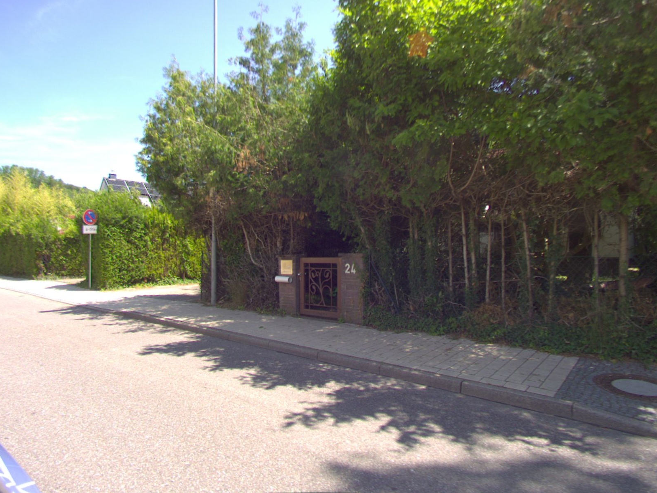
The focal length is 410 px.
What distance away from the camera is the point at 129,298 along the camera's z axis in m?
12.5

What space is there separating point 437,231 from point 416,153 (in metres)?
1.34

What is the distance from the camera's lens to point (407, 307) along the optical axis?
7.39m

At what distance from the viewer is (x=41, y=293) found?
48.0ft

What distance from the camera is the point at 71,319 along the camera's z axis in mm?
9187

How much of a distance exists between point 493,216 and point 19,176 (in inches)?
1218

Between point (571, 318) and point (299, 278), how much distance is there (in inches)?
192

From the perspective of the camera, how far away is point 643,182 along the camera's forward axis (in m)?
4.81

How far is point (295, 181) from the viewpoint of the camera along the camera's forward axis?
806 cm

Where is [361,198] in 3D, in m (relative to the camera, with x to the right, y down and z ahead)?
(0.57, -0.81, 7.06)

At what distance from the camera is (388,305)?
7.32 m

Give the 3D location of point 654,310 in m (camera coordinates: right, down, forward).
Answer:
(3.98, 0.76, 5.11)

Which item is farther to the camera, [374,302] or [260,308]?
[260,308]

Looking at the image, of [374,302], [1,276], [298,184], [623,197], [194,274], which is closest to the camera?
[623,197]

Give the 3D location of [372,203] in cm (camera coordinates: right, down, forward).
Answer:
(78, -75, 731)

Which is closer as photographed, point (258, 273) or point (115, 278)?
point (258, 273)

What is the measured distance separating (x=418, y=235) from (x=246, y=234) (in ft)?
16.0

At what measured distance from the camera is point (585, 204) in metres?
5.80

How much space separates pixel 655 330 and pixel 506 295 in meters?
1.99

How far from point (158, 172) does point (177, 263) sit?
24.6 ft

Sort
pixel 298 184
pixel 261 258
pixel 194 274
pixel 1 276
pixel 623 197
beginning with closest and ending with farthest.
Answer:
pixel 623 197
pixel 298 184
pixel 261 258
pixel 194 274
pixel 1 276

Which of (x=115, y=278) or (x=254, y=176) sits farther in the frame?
(x=115, y=278)

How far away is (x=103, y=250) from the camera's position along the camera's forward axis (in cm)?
1493
